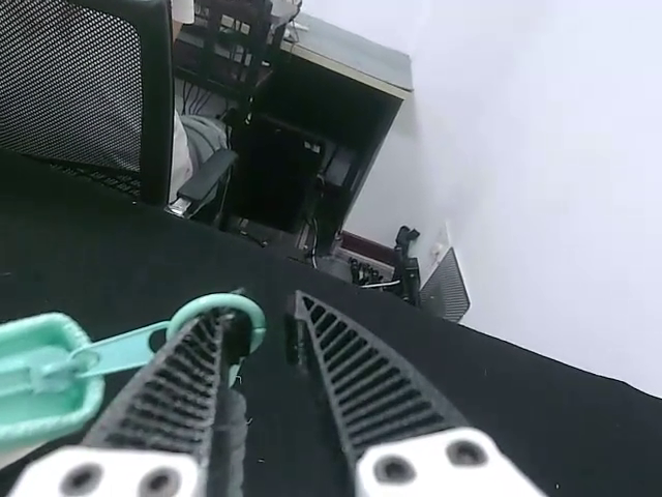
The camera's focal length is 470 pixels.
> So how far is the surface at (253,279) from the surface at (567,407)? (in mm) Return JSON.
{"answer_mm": 314}
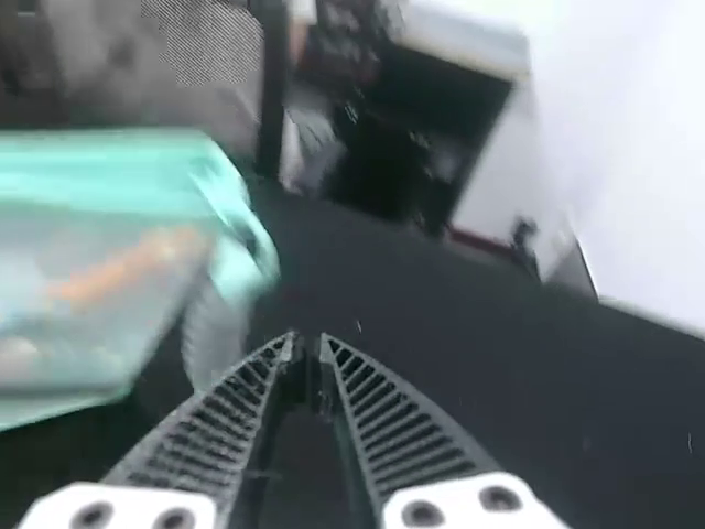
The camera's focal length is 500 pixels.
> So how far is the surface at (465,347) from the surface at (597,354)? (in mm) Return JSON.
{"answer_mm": 113}
